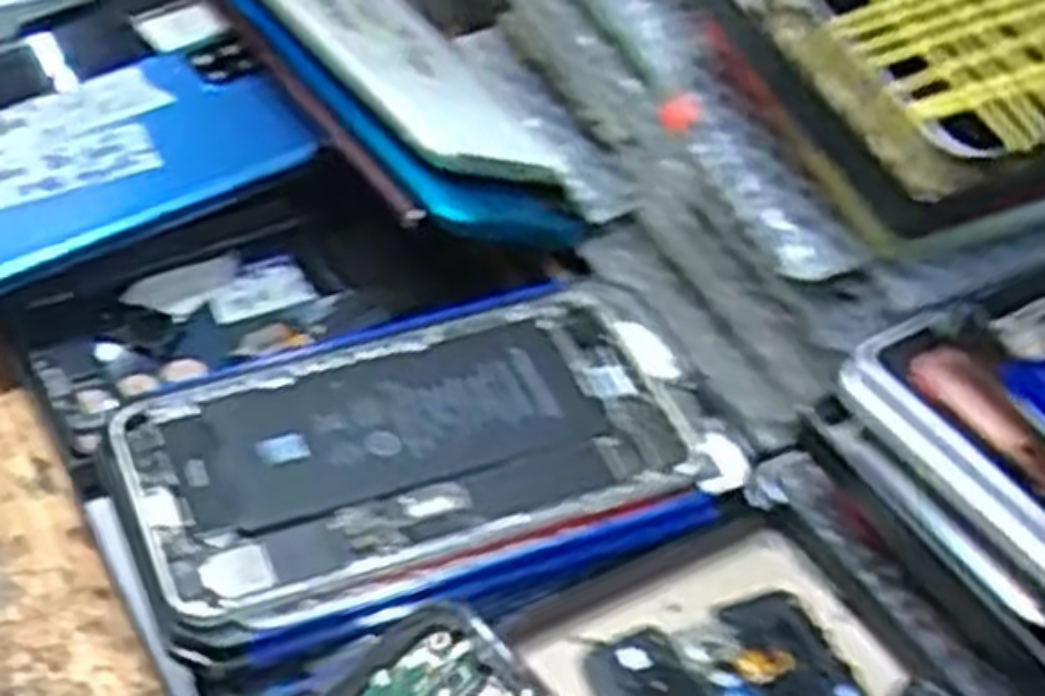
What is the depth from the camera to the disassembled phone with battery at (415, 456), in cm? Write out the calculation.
Edge pixels: (137, 539), (681, 370)
Real span across the line of sight ≈ 16.3 cm
Span in pixels = √((681 − 137)² + (539 − 370)²) = 570 px
Focal length ≈ 1350 px
Depth = focal length × real span / span in pixels = 1350 × 16.3 / 570 = 38.6 cm
